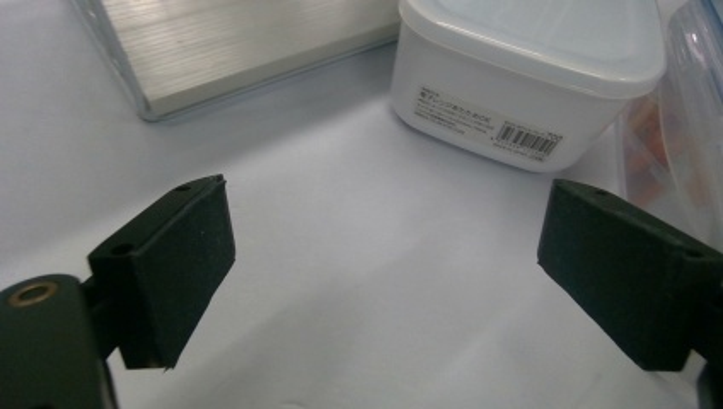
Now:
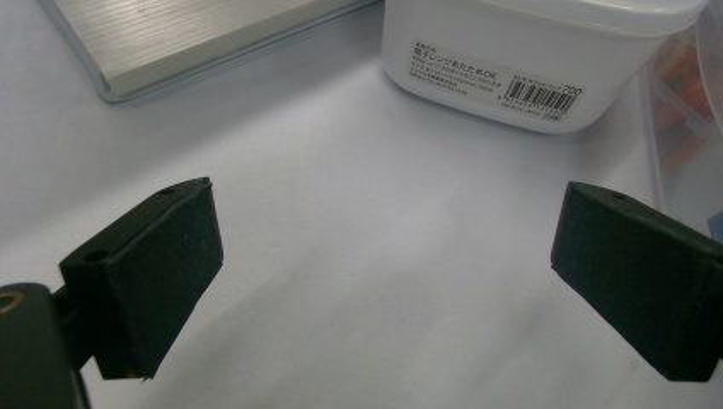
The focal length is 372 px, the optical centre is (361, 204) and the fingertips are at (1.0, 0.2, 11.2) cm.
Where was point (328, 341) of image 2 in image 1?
[334, 343]
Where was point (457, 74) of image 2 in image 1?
[456, 116]
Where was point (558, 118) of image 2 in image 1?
[542, 159]
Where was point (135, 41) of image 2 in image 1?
[174, 69]
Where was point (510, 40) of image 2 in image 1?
[502, 91]
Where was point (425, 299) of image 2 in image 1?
[421, 309]
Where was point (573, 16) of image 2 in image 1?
[554, 77]
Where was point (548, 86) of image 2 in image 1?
[533, 131]
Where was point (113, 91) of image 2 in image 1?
[153, 111]
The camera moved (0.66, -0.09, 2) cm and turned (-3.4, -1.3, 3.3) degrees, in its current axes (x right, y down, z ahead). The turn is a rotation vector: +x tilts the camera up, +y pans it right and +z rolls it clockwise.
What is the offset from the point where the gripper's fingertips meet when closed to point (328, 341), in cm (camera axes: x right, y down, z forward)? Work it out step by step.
Match in image 1: (334, 343)
Lens distortion: small
Corrected for the turn = (334, 343) rotated by (3.4, 1.3, -3.3) degrees = (350, 319)
Shift in x = 350 - 328 = 22 px
Pixels from centre = 350 - 361 = -11 px
Depth = (focal length · move right - pixels from centre · move ahead) / shift = (372 · 0.66 - (-11) · 2) / 22 = (245.52 - (-22)) / 22 = 267.52 / 22 = 12.2 cm
Right of the camera = (x - centre x) · depth / focal length = (328 - 361) · 12.2 / 372 = -1.1 cm
Down from the camera = (y - centre y) · depth / focal length = (341 - 204) · 12.2 / 372 = 4.5 cm
Offset = (right, down, depth) - fingertips = (-1.1, 4.5, 12.2) - (1.0, 0.2, 11.2) = (-2.1, 4.3, 1.0) cm
Is that point where the fingertips would close? no
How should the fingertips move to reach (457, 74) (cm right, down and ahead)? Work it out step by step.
Match in image 1: (456, 116)
Lens distortion: small
Corrected for the turn = (456, 116) rotated by (3.4, 1.3, -3.3) degrees = (461, 86)
Shift in y = 86 - 74 = 12 px
Pixels from centre = 86 - 204 = -118 px
Depth = (focal length · move down - pixels from centre · move ahead) / shift = (372 · (-0.09) - (-118) · 2) / 12 = (-33.48 - (-236)) / 12 = 202.52 / 12 = 16.9 cm
Right of the camera = (x - centre x) · depth / focal length = (457 - 361) · 16.9 / 372 = 4.4 cm
Down from the camera = (y - centre y) · depth / focal length = (74 - 204) · 16.9 / 372 = -5.9 cm
Offset = (right, down, depth) - fingertips = (4.4, -5.9, 16.9) - (1.0, 0.2, 11.2) = (3.4, -6.1, 5.7) cm
Is that point where the fingertips would close? no
